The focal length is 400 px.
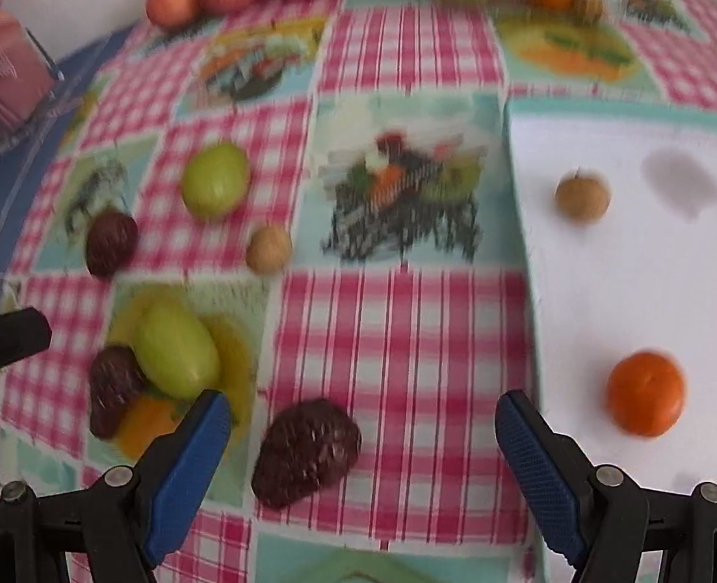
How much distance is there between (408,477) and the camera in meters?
0.155

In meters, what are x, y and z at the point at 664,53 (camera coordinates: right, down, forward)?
(0.243, -0.189, 0.204)

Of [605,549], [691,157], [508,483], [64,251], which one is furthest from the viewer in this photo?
[64,251]

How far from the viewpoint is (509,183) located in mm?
194

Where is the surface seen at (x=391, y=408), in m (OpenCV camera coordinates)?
(0.014, 0.050, 0.167)

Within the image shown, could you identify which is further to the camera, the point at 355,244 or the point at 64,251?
the point at 64,251

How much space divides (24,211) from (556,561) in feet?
1.604

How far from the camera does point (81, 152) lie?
290mm

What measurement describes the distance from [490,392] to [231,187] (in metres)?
0.165

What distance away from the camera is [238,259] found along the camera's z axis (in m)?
0.210

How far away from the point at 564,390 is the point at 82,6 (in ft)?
2.251

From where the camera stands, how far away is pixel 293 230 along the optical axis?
0.210 m

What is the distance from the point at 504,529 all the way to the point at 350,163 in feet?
0.658

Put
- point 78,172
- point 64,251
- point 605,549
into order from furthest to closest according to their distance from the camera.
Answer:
point 78,172, point 64,251, point 605,549

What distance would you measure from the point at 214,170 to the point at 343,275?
9.0 cm

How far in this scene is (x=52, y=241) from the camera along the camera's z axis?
258 mm

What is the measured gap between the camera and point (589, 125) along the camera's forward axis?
0.181m

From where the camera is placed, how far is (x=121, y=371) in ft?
0.565

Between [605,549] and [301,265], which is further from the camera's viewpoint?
[301,265]

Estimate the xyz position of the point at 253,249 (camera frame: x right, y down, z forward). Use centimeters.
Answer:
(-5.1, -2.0, 19.0)

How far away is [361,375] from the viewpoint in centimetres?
17.5

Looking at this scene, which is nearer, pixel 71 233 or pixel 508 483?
pixel 508 483

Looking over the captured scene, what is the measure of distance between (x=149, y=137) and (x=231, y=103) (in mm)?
75
